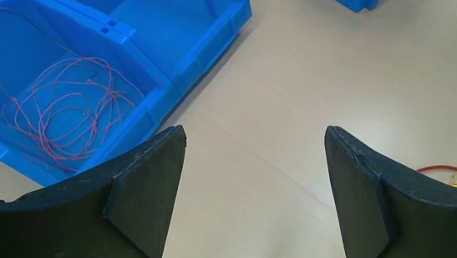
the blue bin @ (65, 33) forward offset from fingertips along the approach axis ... 24.3 centimeters.
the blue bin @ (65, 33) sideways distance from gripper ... Left by 25.1 centimeters.
